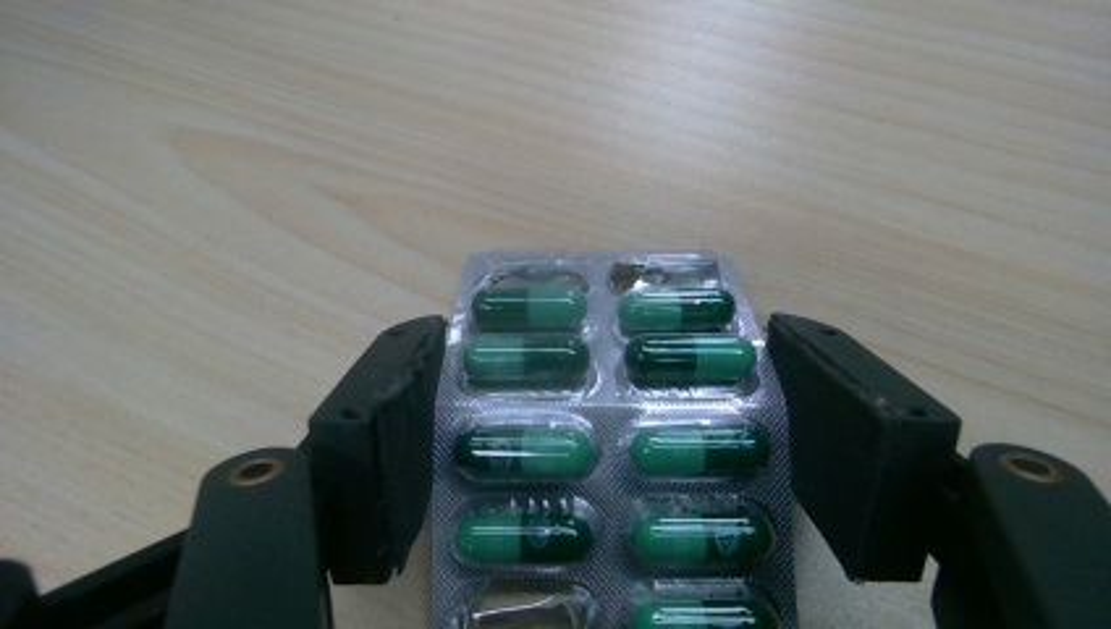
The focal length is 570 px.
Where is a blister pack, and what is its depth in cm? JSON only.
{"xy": [611, 491], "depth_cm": 7.8}
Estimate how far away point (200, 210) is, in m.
0.137
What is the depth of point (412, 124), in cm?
15.1
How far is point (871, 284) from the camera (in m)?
0.128
